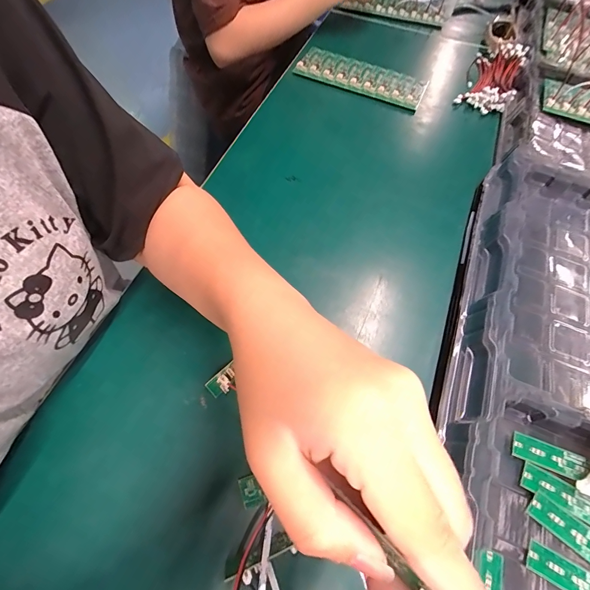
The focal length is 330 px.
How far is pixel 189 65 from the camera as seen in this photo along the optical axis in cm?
73.4

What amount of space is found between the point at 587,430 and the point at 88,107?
0.394 meters

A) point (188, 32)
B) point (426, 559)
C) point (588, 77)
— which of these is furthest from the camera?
point (188, 32)

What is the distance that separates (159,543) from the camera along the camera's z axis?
0.222 m

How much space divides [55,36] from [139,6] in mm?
1252

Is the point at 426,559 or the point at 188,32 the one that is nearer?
the point at 426,559

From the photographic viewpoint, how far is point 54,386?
277 millimetres

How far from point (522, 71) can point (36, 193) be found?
667 mm

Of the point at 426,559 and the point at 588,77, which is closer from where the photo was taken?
the point at 426,559

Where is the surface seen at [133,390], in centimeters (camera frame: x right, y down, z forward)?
(-13.6, 8.1, 28.1)

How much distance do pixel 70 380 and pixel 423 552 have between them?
0.292m

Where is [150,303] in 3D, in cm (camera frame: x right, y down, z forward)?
(-13.5, 0.8, 31.0)

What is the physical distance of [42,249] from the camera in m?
0.198

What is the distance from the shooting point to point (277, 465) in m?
0.110

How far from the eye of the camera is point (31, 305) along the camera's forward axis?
19.8cm

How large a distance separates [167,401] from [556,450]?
295 mm

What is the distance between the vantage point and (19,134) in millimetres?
173

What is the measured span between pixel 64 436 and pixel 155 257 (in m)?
0.157

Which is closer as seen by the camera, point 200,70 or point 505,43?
point 505,43

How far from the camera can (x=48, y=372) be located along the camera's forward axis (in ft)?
0.792

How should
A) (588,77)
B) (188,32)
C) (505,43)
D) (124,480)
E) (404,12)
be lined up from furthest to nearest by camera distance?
1. (188,32)
2. (404,12)
3. (505,43)
4. (588,77)
5. (124,480)

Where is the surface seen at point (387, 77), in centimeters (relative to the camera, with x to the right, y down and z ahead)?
(14.1, -33.1, 50.7)

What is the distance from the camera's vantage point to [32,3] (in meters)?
0.181
